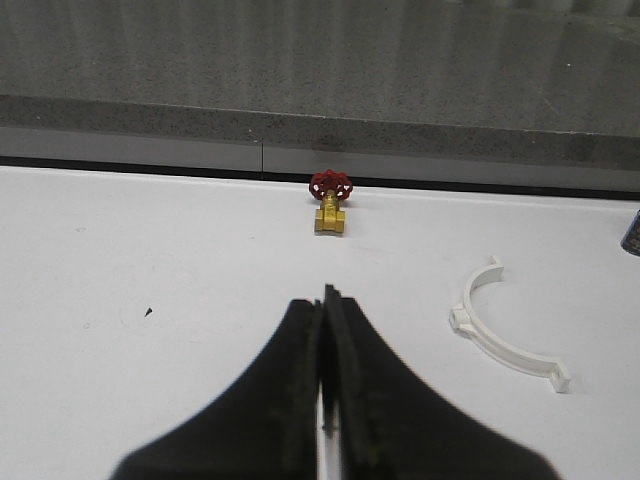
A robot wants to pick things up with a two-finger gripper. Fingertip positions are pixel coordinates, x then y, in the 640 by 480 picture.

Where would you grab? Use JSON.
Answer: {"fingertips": [[433, 318], [489, 320]]}

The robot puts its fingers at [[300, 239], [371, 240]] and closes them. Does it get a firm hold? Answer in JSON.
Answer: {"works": false, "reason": "misses"}

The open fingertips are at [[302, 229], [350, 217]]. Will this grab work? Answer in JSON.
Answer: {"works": true}

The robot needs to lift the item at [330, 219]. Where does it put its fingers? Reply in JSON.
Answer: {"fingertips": [[311, 205], [346, 206]]}

